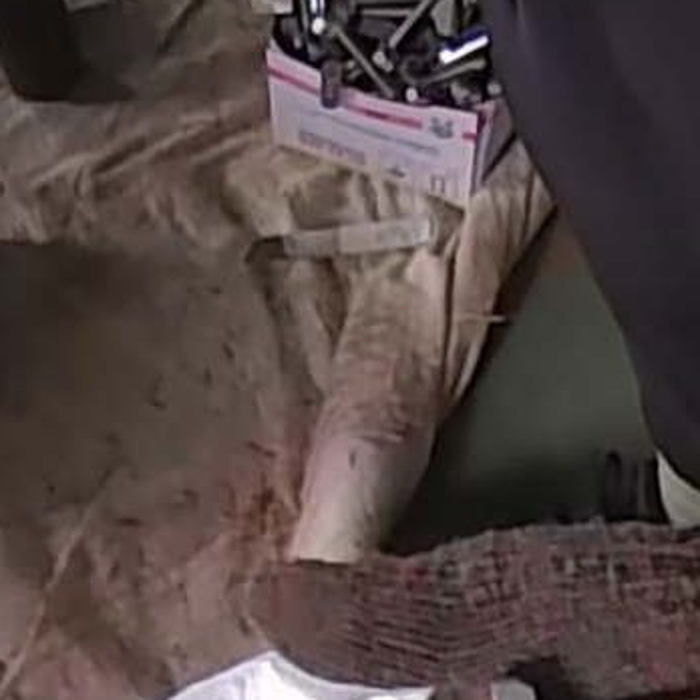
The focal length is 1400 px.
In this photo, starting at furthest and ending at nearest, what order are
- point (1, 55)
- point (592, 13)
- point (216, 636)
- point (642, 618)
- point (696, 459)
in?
point (1, 55), point (216, 636), point (696, 459), point (592, 13), point (642, 618)

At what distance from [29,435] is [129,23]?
0.980 ft

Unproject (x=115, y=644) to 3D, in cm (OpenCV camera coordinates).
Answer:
(-10.7, 13.3, 64.9)

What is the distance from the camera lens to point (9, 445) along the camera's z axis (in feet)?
2.329

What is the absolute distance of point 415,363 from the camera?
704mm

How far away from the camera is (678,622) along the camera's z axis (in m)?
0.301

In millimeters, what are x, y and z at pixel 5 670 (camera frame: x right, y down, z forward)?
(-156, 145, 645)

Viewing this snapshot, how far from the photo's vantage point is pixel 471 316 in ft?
2.378

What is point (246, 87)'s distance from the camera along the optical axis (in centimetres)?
84.7

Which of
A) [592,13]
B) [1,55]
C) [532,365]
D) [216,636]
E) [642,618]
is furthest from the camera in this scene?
[1,55]

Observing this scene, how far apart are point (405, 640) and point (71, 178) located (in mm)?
552

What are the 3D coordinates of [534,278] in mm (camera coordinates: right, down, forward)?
(96, -38, 736)

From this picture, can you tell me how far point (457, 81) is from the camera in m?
0.721

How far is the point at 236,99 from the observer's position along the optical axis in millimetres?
839

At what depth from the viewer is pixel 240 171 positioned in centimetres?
80.7

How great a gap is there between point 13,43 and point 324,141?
0.213 m

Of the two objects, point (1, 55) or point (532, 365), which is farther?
point (1, 55)

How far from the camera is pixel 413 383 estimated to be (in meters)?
0.697

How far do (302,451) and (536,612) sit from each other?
0.412 m

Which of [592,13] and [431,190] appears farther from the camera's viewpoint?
[431,190]

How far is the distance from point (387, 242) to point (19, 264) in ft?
0.674

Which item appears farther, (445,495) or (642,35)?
(445,495)

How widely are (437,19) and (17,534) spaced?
33.8 centimetres
